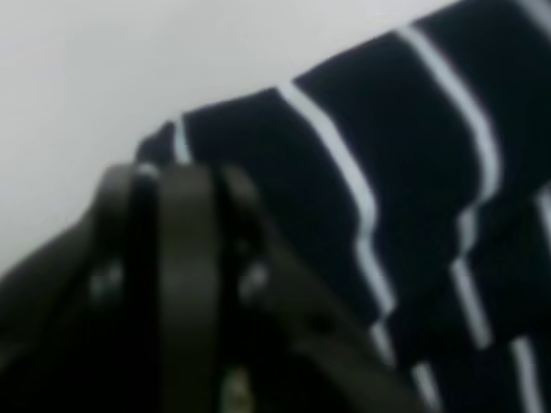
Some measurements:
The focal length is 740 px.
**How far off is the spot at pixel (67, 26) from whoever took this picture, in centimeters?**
Approx. 20.9 cm.

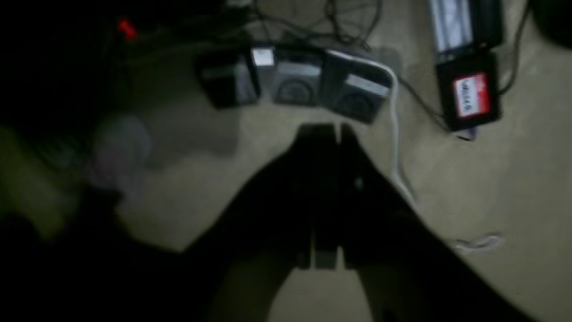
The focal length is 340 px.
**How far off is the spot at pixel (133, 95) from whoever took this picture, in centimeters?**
Approx. 74.5 cm.

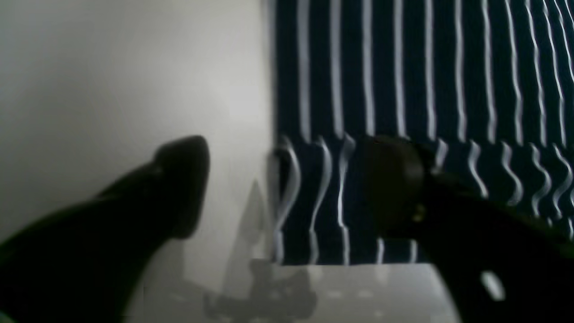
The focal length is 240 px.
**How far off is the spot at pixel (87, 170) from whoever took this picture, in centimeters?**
Approx. 18.4 cm.

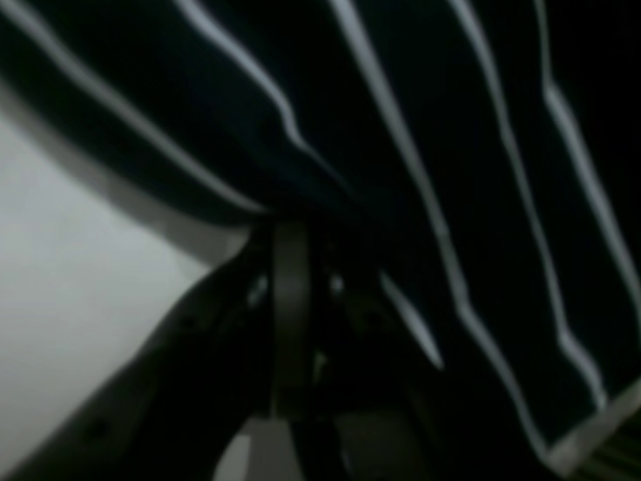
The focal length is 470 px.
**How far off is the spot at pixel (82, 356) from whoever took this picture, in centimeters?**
Approx. 11.3 cm.

